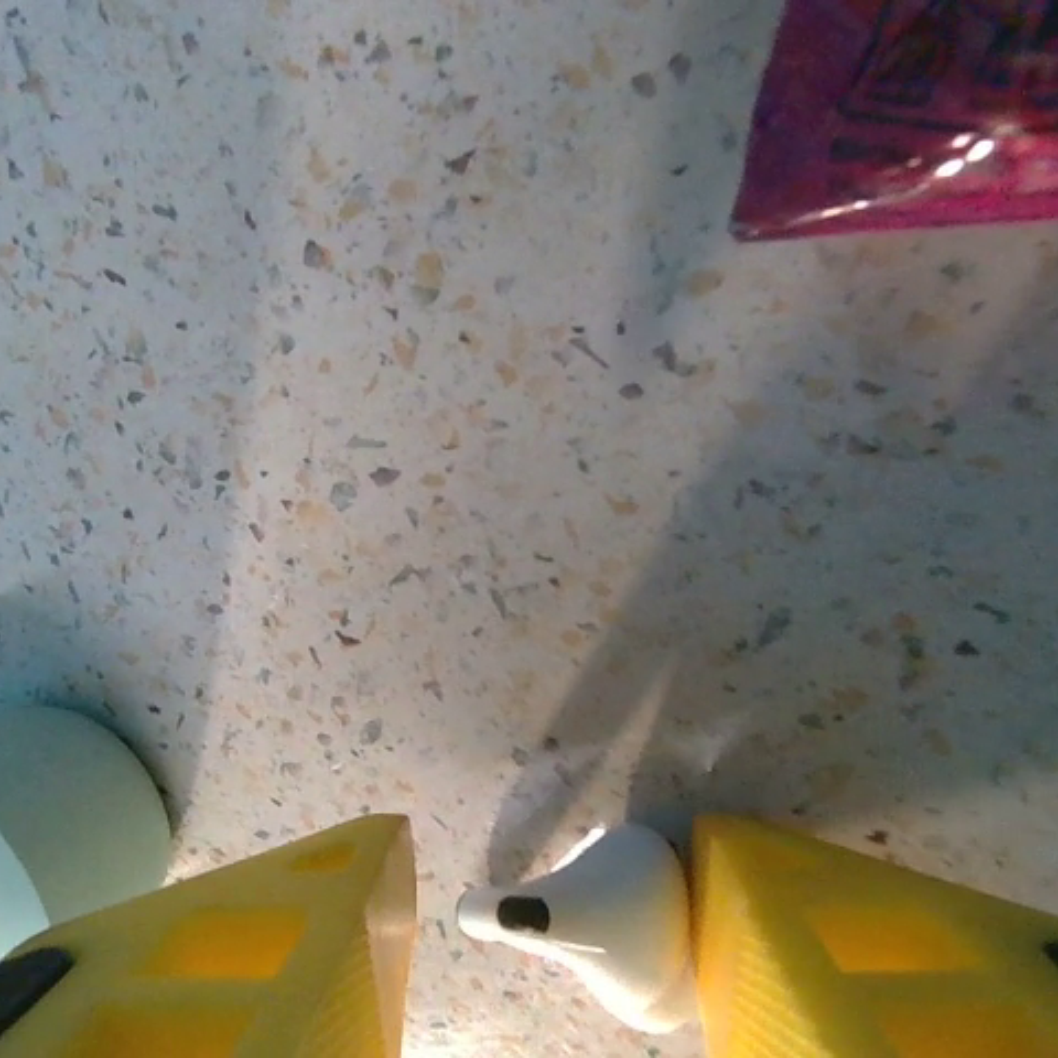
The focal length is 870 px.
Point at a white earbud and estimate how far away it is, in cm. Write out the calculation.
Location: (600, 926)
Endpoints: (569, 969), (647, 829)
Apparent size = √((647 − 569)² + (969 − 829)²) = 160 px
True size ≈ 1.6 cm
Distance = focal length × true size / apparent size = 870 × 1.6 / 160 = 8.7 cm
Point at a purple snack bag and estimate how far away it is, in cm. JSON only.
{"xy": [997, 111], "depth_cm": 4.6}
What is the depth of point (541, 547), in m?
0.091
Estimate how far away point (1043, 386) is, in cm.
6.8
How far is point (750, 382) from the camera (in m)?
0.077
